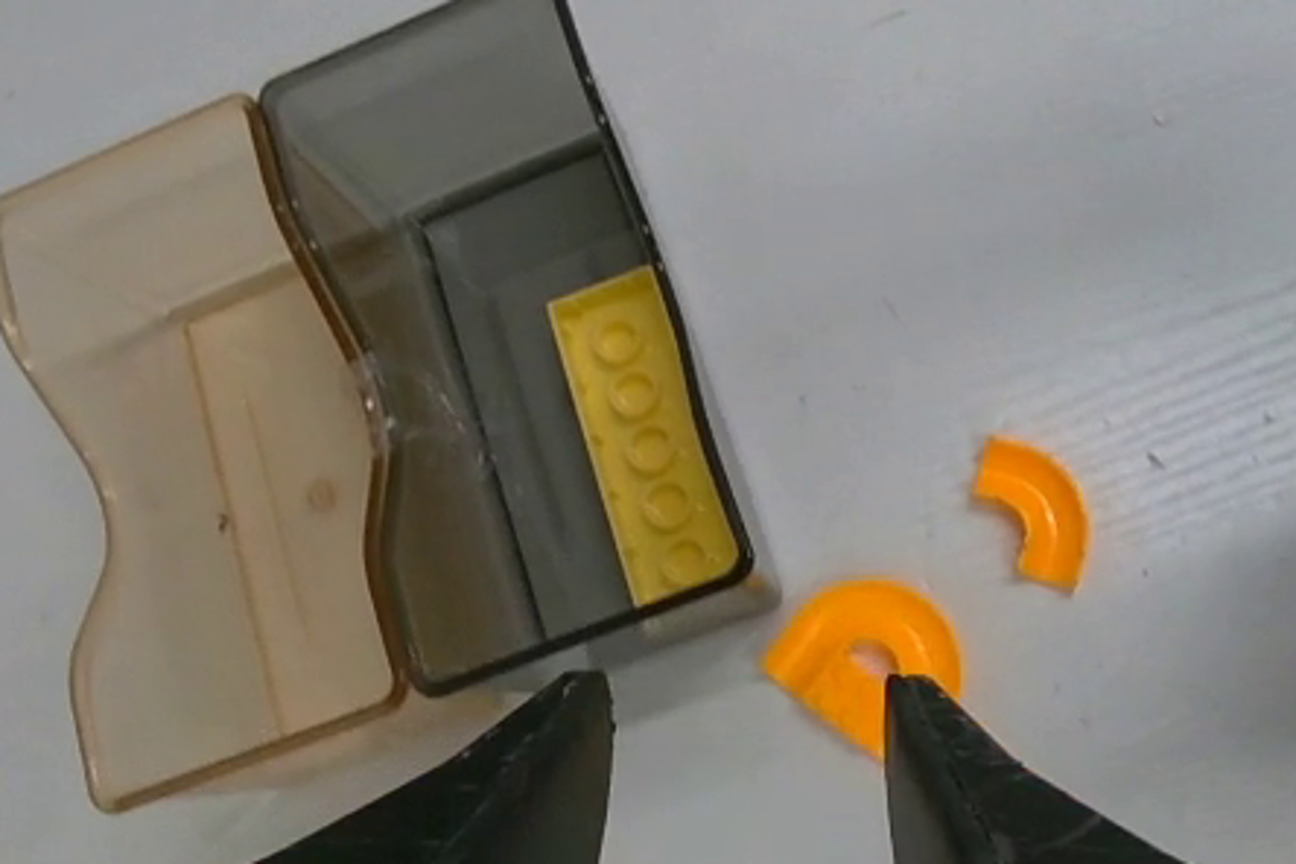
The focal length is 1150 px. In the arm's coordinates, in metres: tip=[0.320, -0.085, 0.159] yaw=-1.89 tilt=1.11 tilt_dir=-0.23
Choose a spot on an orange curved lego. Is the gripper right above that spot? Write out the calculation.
Orange curved lego: pixel (815, 661)
Spot straight below the gripper: (862, 759)
Offset right in the picture ~ -0.010 m
Offset up in the picture ~ 0.025 m
Picture right, in the arm's axes = (cos(yaw), sin(yaw)) = (cos(-1.89), sin(-1.89)) = (-0.314, -0.949)
Picture up, in the arm's axes = (-sin(yaw), cos(yaw)) = (0.949, -0.314)
Move = offset right * picture right + offset up * picture up = -0.010 * (-0.314, -0.949) + 0.025 * (0.949, -0.314) = (0.027, 0.002) m
Goal = tip + move = (0.320, -0.085) + (0.027, 0.002) = (0.347, -0.083) m
Length of the move = sqrt(0.027**2 + 0.002**2) = 0.027 m
Lined up (within 0.02 m)? 0.027 >= 0.02, so no
